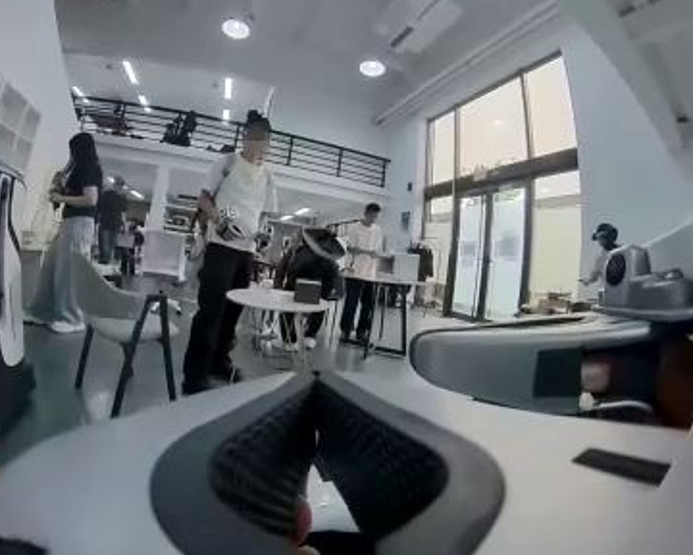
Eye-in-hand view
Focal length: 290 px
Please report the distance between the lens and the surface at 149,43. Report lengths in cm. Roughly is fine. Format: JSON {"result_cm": 345}
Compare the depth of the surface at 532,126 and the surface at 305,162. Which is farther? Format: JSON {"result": "surface at 305,162"}
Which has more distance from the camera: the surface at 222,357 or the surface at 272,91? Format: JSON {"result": "surface at 272,91"}
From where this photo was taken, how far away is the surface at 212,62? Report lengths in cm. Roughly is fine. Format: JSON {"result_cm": 417}
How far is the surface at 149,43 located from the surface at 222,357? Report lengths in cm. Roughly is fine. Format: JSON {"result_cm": 569}
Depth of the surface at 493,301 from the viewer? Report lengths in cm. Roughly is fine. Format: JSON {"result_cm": 441}
